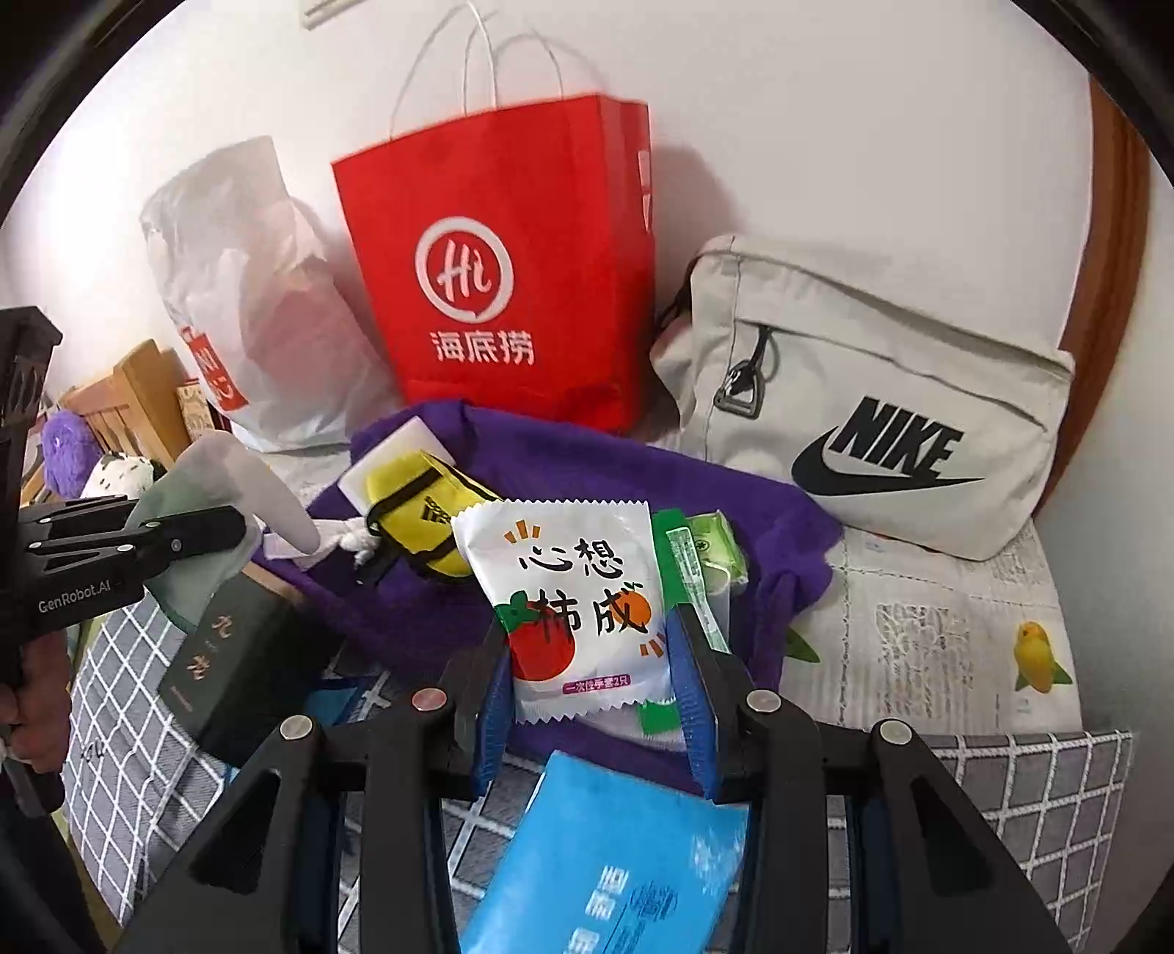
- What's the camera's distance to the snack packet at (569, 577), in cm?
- Around 11.4 centimeters.
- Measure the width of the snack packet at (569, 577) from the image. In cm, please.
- 4.4 centimeters
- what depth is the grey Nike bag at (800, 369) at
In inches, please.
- Its depth is about 10.3 inches.
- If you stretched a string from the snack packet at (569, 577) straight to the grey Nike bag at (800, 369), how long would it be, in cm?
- Somewhere around 22.8 centimeters.
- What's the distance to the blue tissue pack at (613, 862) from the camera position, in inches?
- It's 4.9 inches away.
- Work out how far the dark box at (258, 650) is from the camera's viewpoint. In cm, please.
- The camera is 19.2 centimeters from the dark box at (258, 650).
